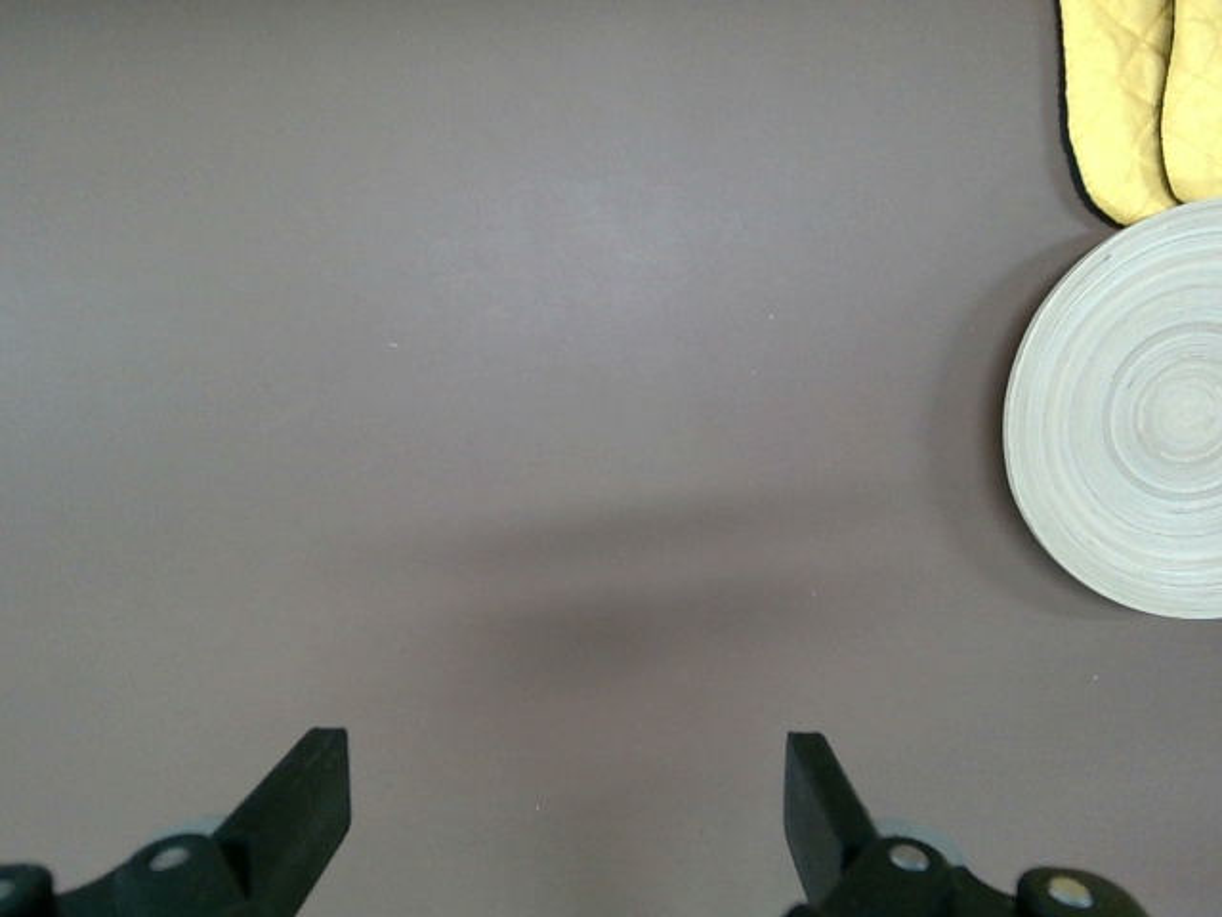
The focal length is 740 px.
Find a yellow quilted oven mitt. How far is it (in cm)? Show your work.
Pixel: (1114, 39)
Edges: (1062, 113), (1159, 110)
Size in the image = √((1159 - 1062)² + (113 - 110)²) = 97 px
True size ≈ 6.9 cm
Depth = focal length × true size / size in the image = 740 × 6.9 / 97 = 52.6 cm
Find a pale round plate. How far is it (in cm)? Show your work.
Pixel: (1114, 400)
Edges: (1113, 237), (1113, 598)
Size in the image = 598 - 237 = 361 px
True size ≈ 26.6 cm
Depth = focal length × true size / size in the image = 740 × 26.6 / 361 = 54.5 cm
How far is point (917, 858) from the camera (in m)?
0.103
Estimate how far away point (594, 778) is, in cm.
60.3
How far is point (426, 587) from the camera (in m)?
0.578
